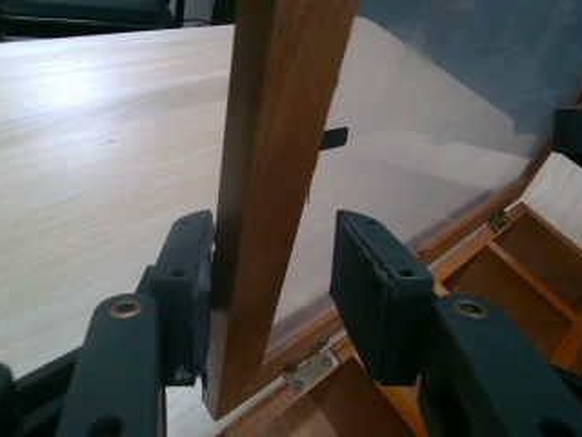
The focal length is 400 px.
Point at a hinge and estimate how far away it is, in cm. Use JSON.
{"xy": [308, 368], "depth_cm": 15.2}
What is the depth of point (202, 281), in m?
0.081
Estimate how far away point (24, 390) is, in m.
0.060
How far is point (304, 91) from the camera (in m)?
0.061
